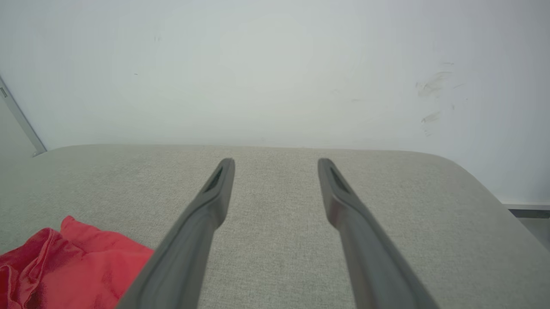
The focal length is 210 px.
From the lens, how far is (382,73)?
1.734 ft

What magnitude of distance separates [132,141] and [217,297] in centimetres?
73.6

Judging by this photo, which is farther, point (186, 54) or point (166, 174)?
point (186, 54)

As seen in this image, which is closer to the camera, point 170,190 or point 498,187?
point 170,190

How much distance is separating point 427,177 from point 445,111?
0.291 meters

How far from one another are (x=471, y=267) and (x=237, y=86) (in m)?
0.595

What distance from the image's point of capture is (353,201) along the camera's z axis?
0.077 m

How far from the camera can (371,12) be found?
472 mm

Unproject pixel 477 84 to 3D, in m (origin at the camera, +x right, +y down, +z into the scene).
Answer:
(0.510, -0.167, 0.501)

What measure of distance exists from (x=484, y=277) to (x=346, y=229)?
0.930 ft

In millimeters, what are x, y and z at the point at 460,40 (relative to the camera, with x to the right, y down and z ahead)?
(436, -258, 465)

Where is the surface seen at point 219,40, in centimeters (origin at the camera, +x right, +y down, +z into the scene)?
(-14.3, -29.2, 55.2)

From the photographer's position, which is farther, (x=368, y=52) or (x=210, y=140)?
(x=210, y=140)

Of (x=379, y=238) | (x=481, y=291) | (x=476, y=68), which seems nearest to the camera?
(x=379, y=238)

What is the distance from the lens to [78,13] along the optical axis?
56.9cm

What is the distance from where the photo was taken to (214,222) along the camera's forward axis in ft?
0.257

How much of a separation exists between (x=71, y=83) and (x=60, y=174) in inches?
17.17

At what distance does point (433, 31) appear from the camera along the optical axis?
1.536ft

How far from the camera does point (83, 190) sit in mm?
377

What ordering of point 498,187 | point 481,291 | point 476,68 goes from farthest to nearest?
point 498,187 > point 476,68 > point 481,291

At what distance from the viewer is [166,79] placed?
62.4 cm

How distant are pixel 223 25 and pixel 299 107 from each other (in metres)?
0.292

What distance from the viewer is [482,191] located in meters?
0.347
